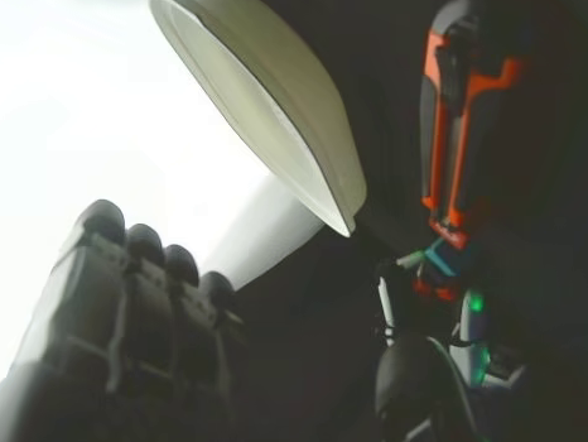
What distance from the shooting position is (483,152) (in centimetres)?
14.4

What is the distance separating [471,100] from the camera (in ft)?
0.421

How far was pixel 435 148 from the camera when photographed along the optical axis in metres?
0.161

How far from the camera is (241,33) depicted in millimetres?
216

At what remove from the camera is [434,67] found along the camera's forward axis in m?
0.132

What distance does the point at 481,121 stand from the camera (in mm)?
133

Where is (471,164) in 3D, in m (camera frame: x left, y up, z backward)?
(-0.061, 0.019, -0.151)

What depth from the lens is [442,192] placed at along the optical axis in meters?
0.178

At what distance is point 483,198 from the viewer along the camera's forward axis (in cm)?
17.0

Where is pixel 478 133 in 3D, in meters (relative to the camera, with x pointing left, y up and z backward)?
(-0.058, 0.027, -0.137)

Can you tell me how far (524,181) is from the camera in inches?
6.23
